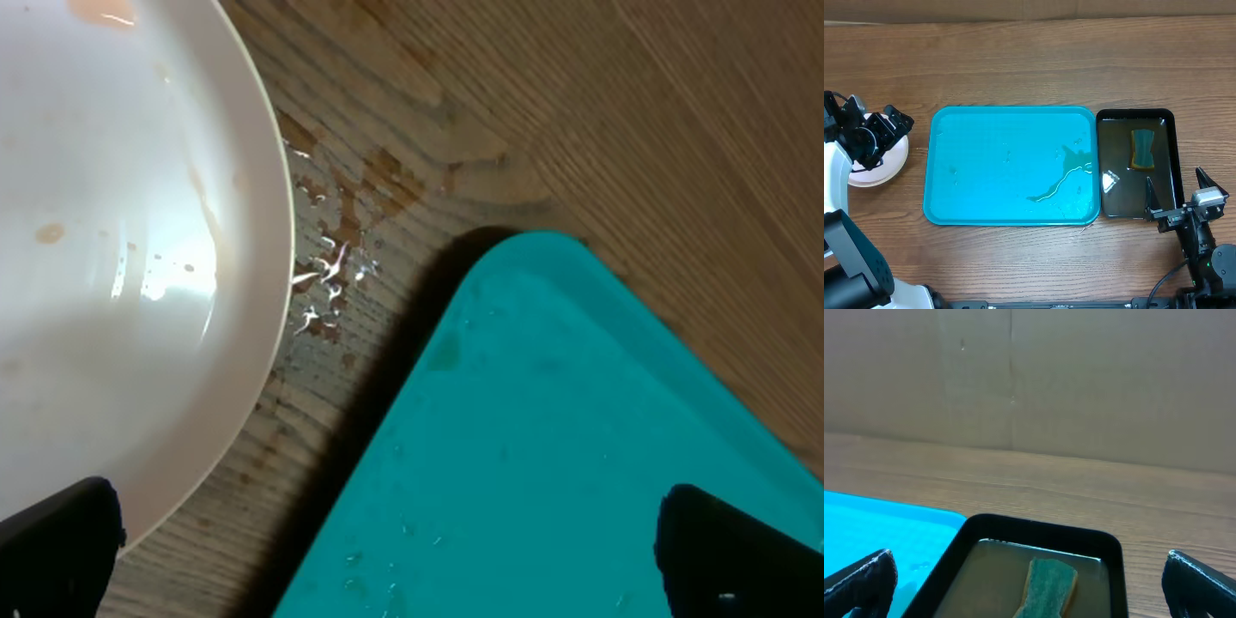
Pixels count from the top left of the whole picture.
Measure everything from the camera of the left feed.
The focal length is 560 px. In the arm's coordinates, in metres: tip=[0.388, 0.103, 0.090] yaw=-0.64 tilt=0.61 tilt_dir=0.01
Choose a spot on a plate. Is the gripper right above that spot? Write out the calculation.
Plate: pixel (9, 258)
Going straight down, the gripper lands at: (262, 406)
Gap right in the picture ≈ -0.060 m
Gap up in the picture ≈ 0.041 m
Picture right, in the arm's axes = (cos(yaw), sin(yaw)) = (cos(-0.64), sin(-0.64)) = (0.802, -0.597)
Picture up, in the arm's axes = (-sin(yaw), cos(yaw)) = (0.597, 0.802)
Move = gap right × picture right + gap up × picture up = -0.060 × (0.802, -0.597) + 0.041 × (0.597, 0.802) = (-0.024, 0.069) m
Goal = tip + move = (0.388, 0.103) + (-0.024, 0.069) = (0.364, 0.172) m
Distance to move = √((-0.024)² + 0.069²) = 0.073 m
Lined up (within 0.02 m)? 0.073 ≥ 0.02, so no
